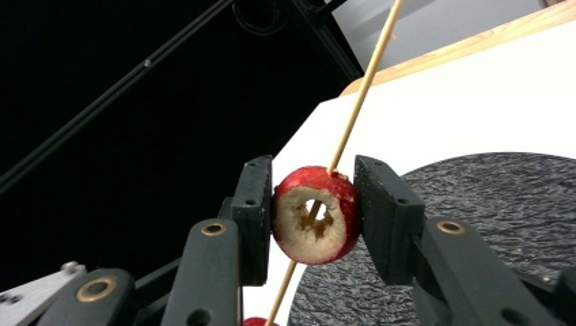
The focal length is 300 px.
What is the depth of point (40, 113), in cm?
105.6
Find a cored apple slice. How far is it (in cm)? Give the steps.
Location: (314, 241)
Opposite edges: (316, 166), (316, 264)
Size in the image = 264 − 166 = 98 px
True size ≈ 3.2 cm
Distance from the camera = focal length × true size ÷ size in the image = 300 × 3.2 ÷ 98 = 9.8 cm
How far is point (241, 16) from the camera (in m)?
1.408
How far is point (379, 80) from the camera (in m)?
0.533
